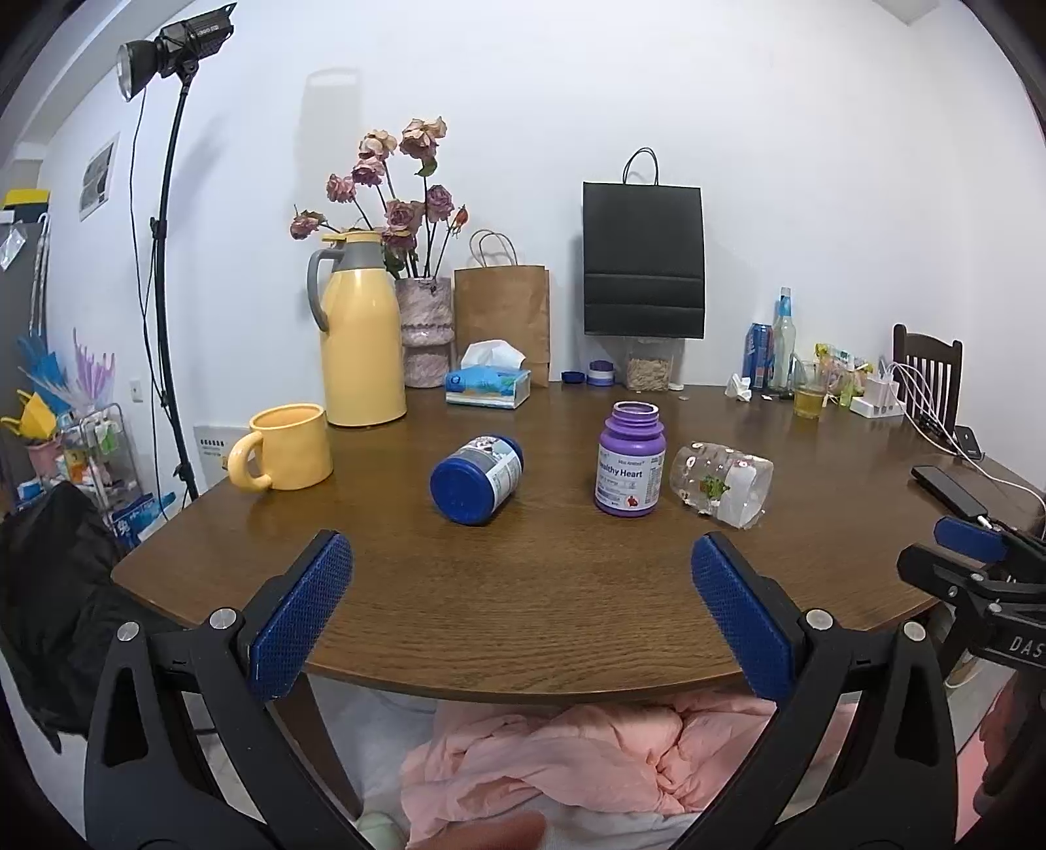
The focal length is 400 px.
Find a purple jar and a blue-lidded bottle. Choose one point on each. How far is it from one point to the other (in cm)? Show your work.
Purple jar: pixel (629, 467), depth ~ 35.0 cm
Blue-lidded bottle: pixel (470, 482), depth ~ 33.7 cm
Difference in the image plane ~ 14.0 cm
Depth difference = 35.0 - 33.7 = 1.3 cm
Total distance = sqrt(difference in the image plane**2 + depth difference**2) = sqrt(14.0**2 + 1.3**2) = 14.1 cm
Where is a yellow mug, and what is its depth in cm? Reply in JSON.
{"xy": [288, 444], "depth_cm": 38.6}
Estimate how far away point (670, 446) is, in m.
0.540
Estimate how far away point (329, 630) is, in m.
0.219
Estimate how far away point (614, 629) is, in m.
0.232
